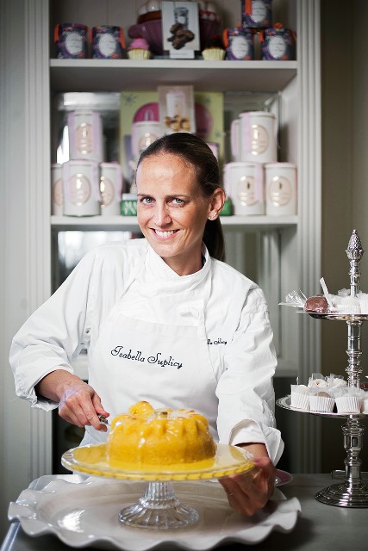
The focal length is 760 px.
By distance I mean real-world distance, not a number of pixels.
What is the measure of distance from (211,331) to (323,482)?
15.3 inches

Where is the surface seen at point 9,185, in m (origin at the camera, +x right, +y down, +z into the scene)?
(-0.59, -0.30, 2.57)

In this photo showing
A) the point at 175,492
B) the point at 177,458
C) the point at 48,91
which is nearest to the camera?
the point at 177,458

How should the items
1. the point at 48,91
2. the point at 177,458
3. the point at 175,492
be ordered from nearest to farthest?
the point at 177,458
the point at 175,492
the point at 48,91

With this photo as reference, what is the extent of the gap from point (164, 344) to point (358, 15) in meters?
1.64

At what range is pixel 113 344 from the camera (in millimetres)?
1656

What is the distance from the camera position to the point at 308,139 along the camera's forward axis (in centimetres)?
240

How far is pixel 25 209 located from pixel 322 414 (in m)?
1.36

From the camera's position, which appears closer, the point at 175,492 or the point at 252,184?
the point at 175,492

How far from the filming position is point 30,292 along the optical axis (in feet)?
7.68

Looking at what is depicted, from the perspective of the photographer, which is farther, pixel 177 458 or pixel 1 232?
pixel 1 232

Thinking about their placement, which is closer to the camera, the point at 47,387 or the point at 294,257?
the point at 47,387

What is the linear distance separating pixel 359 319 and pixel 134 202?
3.68 ft

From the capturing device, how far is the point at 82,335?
173cm

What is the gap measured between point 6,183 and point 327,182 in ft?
3.76

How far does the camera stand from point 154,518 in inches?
42.9

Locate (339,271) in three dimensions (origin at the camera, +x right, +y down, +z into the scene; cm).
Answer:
(57, -1, 280)

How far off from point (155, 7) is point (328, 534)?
6.12ft

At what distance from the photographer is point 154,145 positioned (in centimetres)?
163

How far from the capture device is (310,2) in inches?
93.5

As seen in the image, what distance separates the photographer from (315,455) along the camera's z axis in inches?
97.0

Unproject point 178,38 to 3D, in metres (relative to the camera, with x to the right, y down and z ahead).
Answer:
(-0.02, -0.75, 2.42)

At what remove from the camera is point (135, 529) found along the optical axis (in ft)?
3.50
